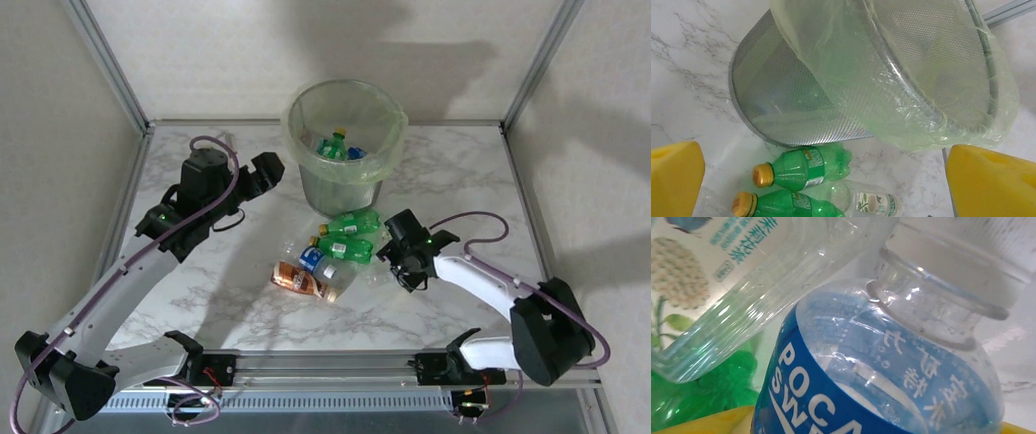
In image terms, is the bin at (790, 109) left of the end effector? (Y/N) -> Y
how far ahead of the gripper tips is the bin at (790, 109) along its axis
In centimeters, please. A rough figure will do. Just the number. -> 18
